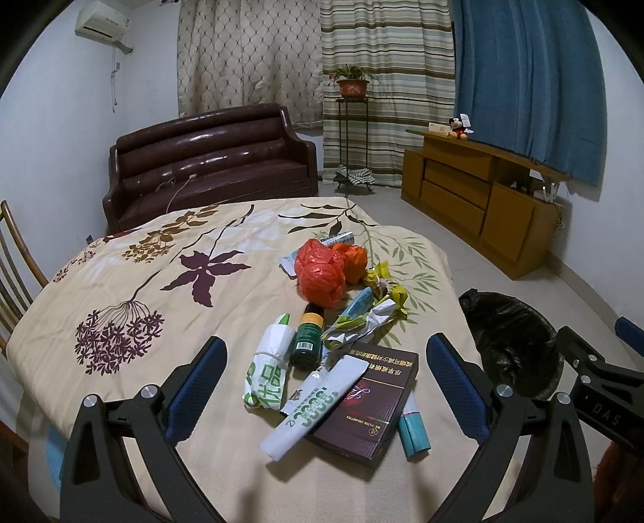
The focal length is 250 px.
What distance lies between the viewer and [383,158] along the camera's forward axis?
7.516 ft

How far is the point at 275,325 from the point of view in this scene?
208mm

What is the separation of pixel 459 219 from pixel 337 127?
5.188 ft

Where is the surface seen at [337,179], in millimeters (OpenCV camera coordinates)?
(118, -888, 2304)

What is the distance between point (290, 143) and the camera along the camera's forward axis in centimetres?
217.6

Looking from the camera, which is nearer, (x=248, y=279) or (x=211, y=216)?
(x=248, y=279)

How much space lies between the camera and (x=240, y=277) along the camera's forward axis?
30.2cm

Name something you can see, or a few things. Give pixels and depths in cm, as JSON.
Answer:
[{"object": "brown leather sofa", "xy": [209, 161], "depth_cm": 194.4}, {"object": "floral tablecloth", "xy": [161, 290], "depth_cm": 28.2}, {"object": "red plastic bag", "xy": [320, 274], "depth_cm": 23.0}, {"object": "dark maroon box", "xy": [362, 402], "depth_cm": 14.6}, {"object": "teal tube", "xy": [413, 429], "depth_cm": 13.8}, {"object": "white tube", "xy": [318, 406], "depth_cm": 14.0}]

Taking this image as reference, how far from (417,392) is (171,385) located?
17.5cm

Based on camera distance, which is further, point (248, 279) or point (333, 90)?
point (333, 90)

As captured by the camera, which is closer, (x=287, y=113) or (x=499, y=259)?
(x=499, y=259)

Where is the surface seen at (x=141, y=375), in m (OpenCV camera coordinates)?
(-0.180, 0.102, 0.174)

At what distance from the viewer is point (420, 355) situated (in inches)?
7.93

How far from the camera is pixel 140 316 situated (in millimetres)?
240

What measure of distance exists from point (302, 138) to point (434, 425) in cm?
285.1

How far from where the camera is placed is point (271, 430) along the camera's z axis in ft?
0.50

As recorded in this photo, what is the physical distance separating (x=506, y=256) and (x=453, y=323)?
4.460 feet

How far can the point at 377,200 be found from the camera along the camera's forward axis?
7.190ft
